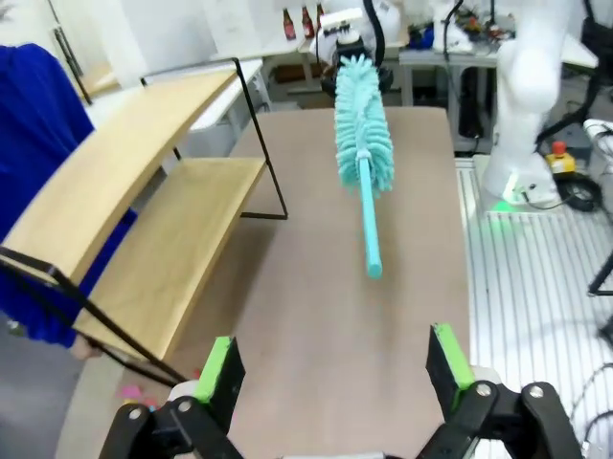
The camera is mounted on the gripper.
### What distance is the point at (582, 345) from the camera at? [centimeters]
About 54.4 centimeters.

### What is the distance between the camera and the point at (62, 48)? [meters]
The camera is 1.381 meters from the point at (62, 48).

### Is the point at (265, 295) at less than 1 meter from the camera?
yes

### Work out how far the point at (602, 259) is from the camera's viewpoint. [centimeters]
65.4 centimeters or so.

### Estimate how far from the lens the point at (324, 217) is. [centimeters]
I'd estimate 72.4 centimeters.

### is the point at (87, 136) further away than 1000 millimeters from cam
no

